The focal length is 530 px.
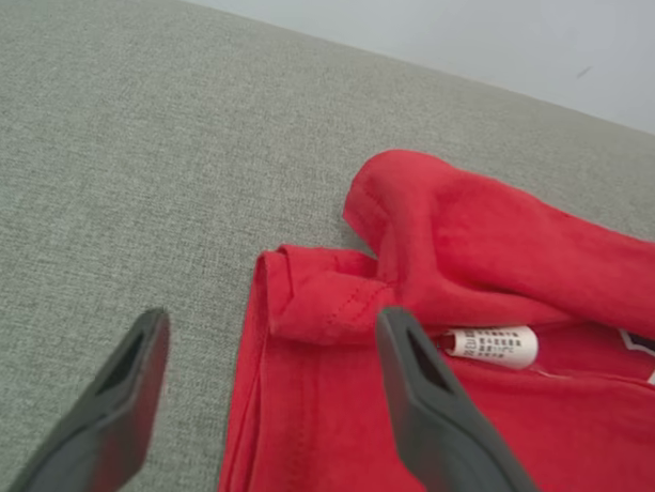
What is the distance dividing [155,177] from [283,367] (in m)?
0.095

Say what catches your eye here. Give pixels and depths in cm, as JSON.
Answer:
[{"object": "white care tag", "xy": [490, 343], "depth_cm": 16.0}]

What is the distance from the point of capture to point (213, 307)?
0.162m

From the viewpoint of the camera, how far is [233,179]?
0.684 feet

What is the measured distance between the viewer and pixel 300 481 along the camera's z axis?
5.15 inches

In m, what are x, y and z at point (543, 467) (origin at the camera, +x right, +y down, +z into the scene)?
(0.061, 0.063, 0.153)

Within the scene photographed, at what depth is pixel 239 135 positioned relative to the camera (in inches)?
9.16

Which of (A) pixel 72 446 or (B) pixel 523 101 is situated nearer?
(A) pixel 72 446

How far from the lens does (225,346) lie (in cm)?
15.4

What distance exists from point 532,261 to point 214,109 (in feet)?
0.506

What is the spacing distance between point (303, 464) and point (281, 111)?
0.178 metres

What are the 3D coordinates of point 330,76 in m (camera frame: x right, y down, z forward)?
(0.001, -0.100, 0.317)

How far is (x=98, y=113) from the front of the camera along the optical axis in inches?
8.58

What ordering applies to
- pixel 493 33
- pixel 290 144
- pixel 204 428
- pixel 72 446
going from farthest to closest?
pixel 493 33 > pixel 290 144 > pixel 204 428 > pixel 72 446

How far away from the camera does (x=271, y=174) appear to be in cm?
21.8

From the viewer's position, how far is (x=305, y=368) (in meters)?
0.151

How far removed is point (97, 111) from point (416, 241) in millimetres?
150
